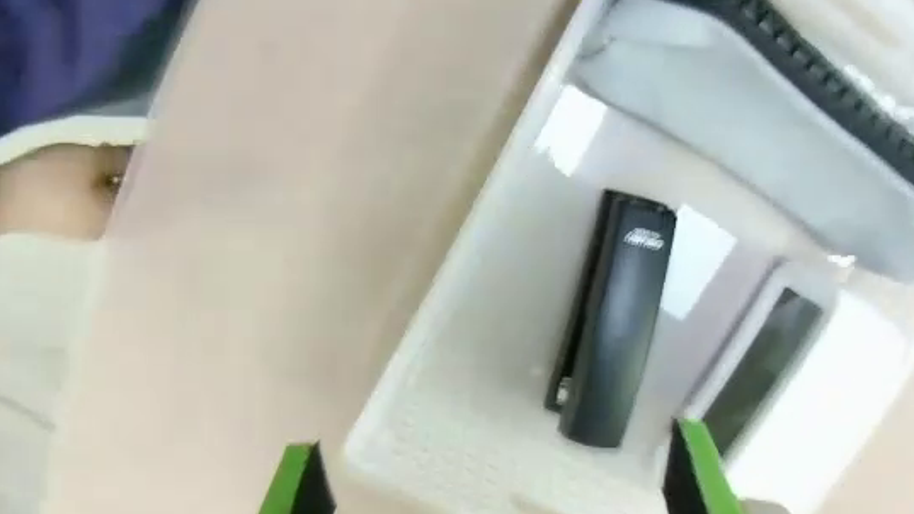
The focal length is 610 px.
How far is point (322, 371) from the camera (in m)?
0.33
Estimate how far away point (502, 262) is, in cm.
30.6
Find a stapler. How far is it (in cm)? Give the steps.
Pixel: (615, 322)
Endpoints: (578, 441), (646, 200)
Size in pixels = √((646 - 578)² + (441 - 200)²) = 250 px
Actual size ≈ 12.3 cm
Depth = focal length × actual size / size in pixels = 610 × 12.3 / 250 = 30.0 cm
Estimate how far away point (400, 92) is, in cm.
28.6
